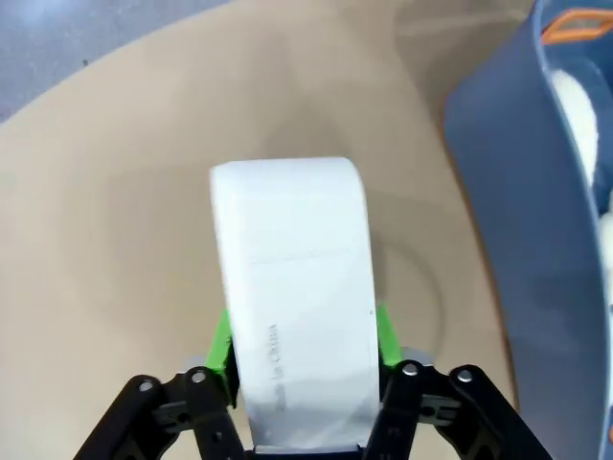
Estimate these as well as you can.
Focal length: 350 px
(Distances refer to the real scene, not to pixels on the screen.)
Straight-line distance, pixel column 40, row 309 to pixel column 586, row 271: 27.4 cm.
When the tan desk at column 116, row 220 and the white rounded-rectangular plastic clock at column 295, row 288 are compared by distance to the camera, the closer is the white rounded-rectangular plastic clock.
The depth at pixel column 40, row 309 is 16.2 cm.
